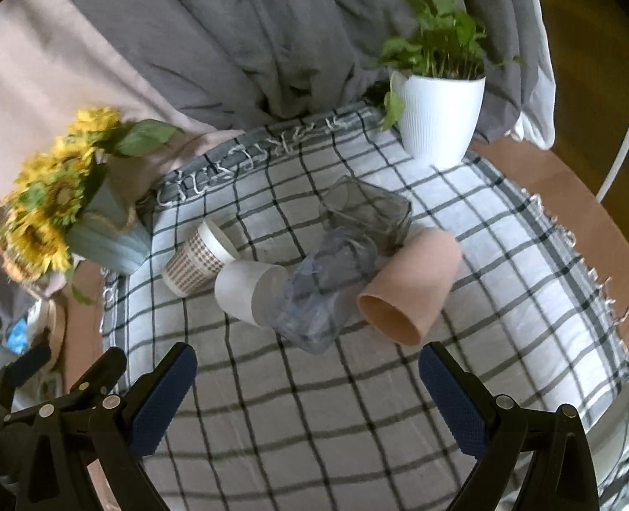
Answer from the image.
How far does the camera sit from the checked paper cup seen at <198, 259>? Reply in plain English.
Looks like 304 millimeters.
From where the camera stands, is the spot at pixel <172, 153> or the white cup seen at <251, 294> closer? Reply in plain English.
The white cup seen at <251, 294>, it seems.
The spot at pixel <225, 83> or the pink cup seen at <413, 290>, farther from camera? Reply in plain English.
Looks like the spot at pixel <225, 83>.
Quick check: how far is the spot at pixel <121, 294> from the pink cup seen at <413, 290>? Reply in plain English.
About 447 millimeters.
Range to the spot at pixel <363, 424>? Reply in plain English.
218 millimeters.
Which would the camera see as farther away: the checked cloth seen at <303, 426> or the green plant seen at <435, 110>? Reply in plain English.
It's the green plant.
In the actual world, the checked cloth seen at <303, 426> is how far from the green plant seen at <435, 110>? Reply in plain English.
Around 394 millimeters, point to point.
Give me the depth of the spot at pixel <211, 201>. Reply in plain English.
441 millimeters, roughly.
